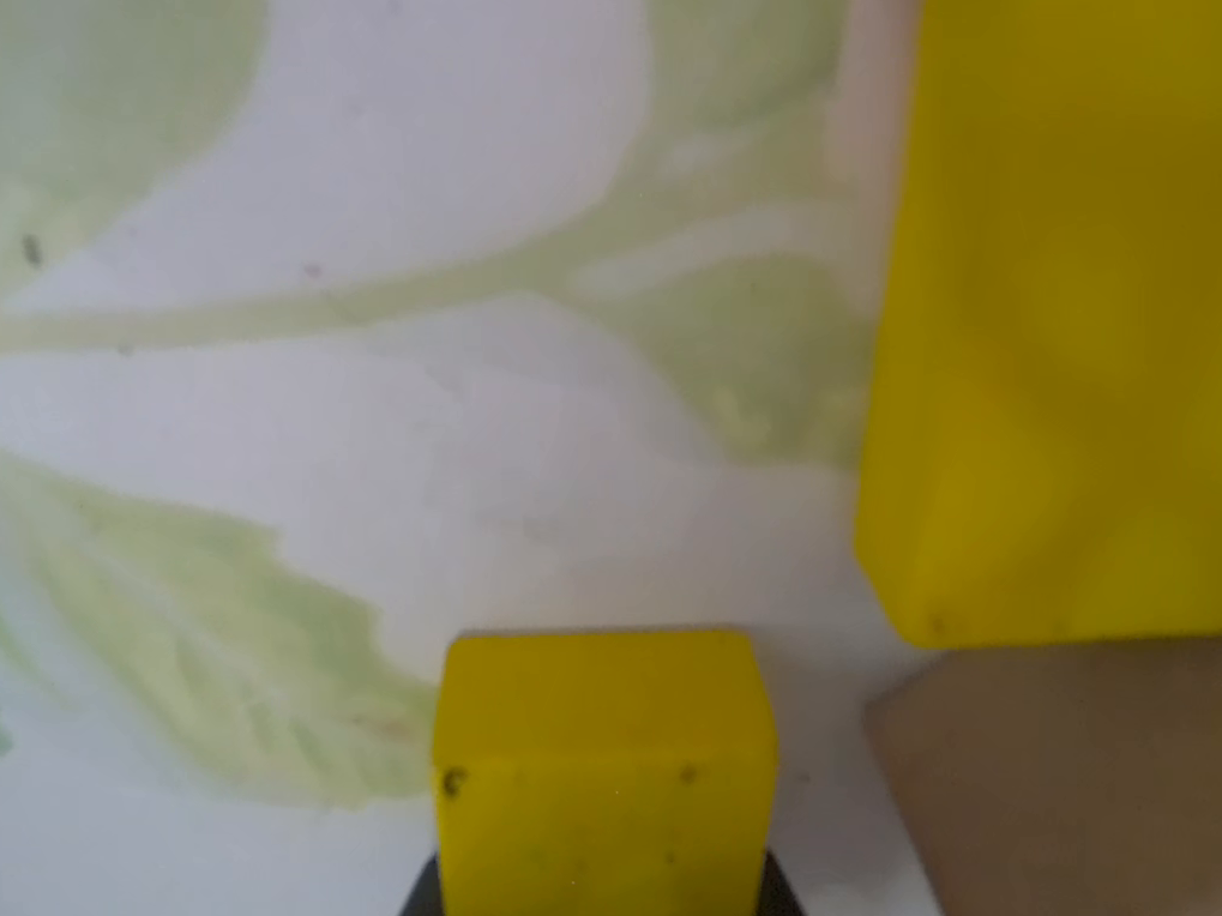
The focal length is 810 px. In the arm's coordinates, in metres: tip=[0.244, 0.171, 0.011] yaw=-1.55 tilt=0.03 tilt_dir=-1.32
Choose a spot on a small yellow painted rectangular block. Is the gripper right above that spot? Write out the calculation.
Small yellow painted rectangular block: at (606, 796)
Where the gripper would land: (600, 885)
Offset right in the image ≈ 0.000 m
Offset up in the image ≈ 0.029 m
Image right, in the arm's axes = (cos(yaw), sin(yaw)) = (cos(-1.55), sin(-1.55)) = (0.021, -1.000)
Image up, in the arm's axes = (-sin(yaw), cos(yaw)) = (1.000, 0.021)
Move = offset right · image right + offset up · image up = 0.000 · (0.021, -1.000) + 0.029 · (1.000, 0.021) = (0.029, 0.001) m
Goal = tip + move = (0.244, 0.171) + (0.029, 0.001) = (0.273, 0.172) m
Distance to move = √(0.029² + 0.001²) = 0.029 m
Lined up (within 0.02 m)? 0.029 ≥ 0.02, so no
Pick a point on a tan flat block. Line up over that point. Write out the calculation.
Tan flat block: at (1211, 796)
Where the gripper would land: (600, 885)
Offset right in the image ≈ 0.045 m
Offset up in the image ≈ 0.038 m
Image right, in the arm's axes = (cos(yaw), sin(yaw)) = (cos(-1.55), sin(-1.55)) = (0.021, -1.000)
Image up, in the arm's axes = (-sin(yaw), cos(yaw)) = (1.000, 0.021)
Move = offset right · image right + offset up · image up = 0.045 · (0.021, -1.000) + 0.038 · (1.000, 0.021) = (0.039, -0.044) m
Goal = tip + move = (0.244, 0.171) + (0.039, -0.044) = (0.283, 0.127) m
Distance to move = √(0.039² + (-0.044)²) = 0.059 m
Lined up before moving (within 0.02 m)? 0.059 ≥ 0.02, so no
